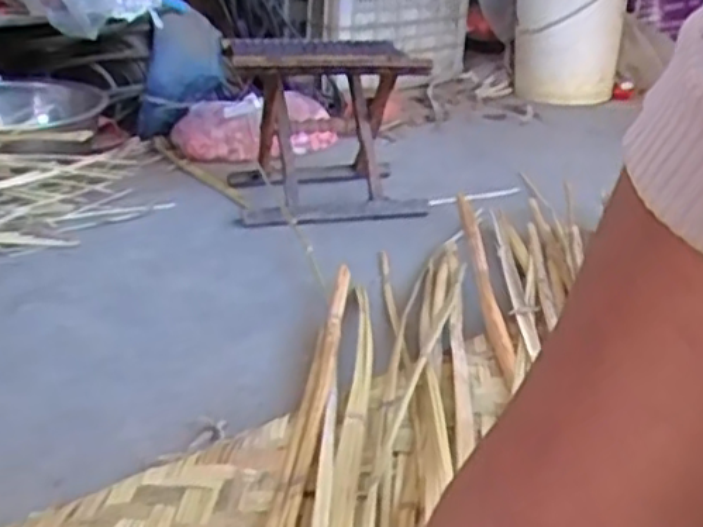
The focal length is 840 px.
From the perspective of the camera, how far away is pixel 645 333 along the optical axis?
20.9 centimetres

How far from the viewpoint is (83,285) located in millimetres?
1018

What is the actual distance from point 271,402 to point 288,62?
1.659 ft

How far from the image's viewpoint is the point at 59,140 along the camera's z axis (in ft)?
4.02

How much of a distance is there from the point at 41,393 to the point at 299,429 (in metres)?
0.28

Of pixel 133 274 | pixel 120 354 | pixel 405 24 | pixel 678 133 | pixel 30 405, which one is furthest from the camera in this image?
pixel 405 24

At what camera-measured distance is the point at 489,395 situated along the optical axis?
776mm

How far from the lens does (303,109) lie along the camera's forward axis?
172.7 cm

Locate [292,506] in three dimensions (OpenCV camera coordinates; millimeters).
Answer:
(-44, 179, 619)

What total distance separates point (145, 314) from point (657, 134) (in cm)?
82.3

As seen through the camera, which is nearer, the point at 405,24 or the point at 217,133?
the point at 217,133

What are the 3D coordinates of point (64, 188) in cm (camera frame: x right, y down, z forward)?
(-43.4, -11.4, 127.3)

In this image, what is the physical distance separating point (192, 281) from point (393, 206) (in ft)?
1.17

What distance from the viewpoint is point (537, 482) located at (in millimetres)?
218

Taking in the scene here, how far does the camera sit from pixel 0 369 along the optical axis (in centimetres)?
86.4

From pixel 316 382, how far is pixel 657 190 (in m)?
0.59

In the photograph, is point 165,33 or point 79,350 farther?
point 165,33

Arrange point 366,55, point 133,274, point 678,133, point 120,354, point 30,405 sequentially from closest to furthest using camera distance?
point 678,133, point 30,405, point 120,354, point 133,274, point 366,55

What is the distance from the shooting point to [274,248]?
114.1cm

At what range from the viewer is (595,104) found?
1869 millimetres

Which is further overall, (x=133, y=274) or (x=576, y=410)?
(x=133, y=274)

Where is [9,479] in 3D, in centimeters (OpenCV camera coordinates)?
(-27.5, 17.4, 67.8)

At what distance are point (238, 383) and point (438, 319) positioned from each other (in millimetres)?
226
